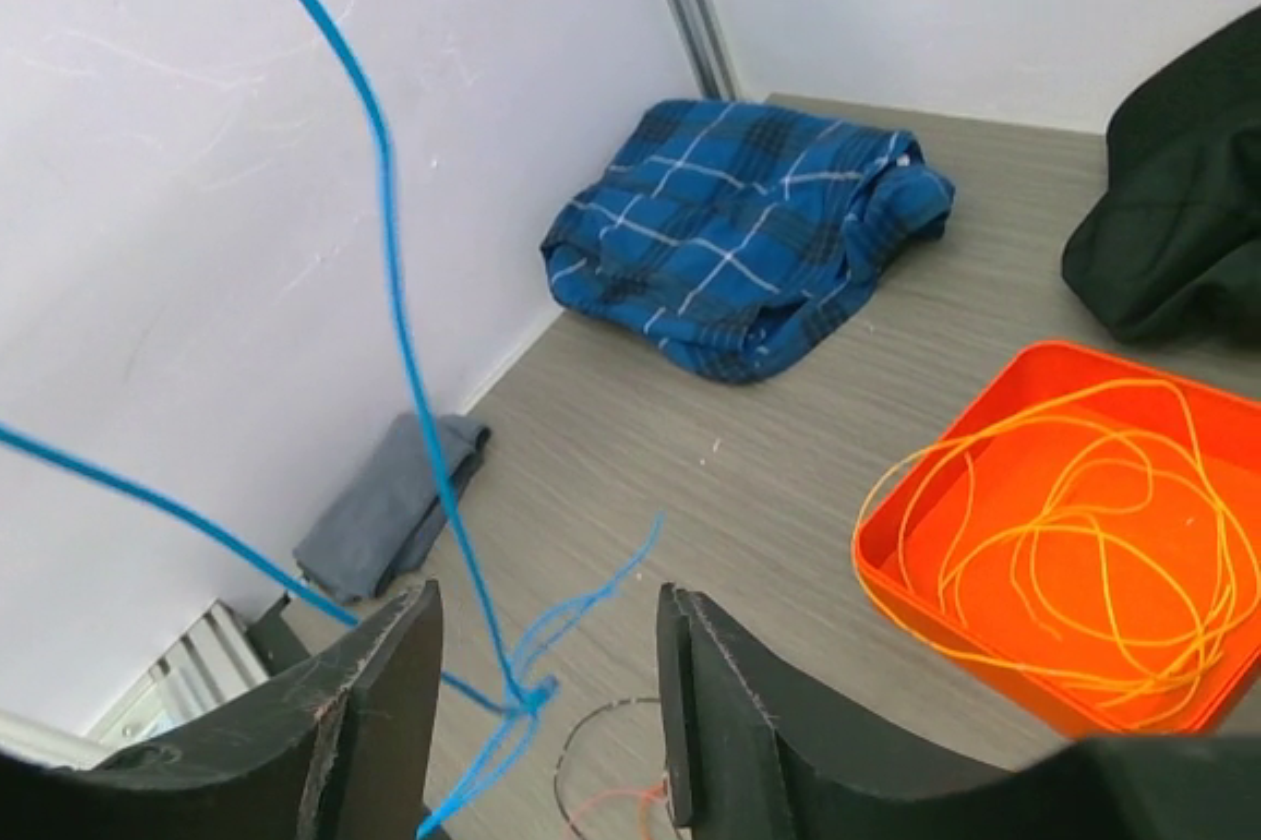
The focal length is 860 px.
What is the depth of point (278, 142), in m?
0.658
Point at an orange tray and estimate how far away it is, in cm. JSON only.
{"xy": [1022, 461], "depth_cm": 52.3}
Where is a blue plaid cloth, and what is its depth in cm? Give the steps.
Location: (740, 228)
Endpoints: (628, 325), (848, 123)
Span in pixels = sqrt((848 - 628)**2 + (325 - 123)**2) = 299 px
Actual span ~ 24.9 cm
Distance from the camera = focal length * actual span / span in pixels = 860 * 24.9 / 299 = 71.6 cm
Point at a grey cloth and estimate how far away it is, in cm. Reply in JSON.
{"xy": [376, 533], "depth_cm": 72.5}
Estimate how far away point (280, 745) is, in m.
0.078
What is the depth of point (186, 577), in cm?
77.3
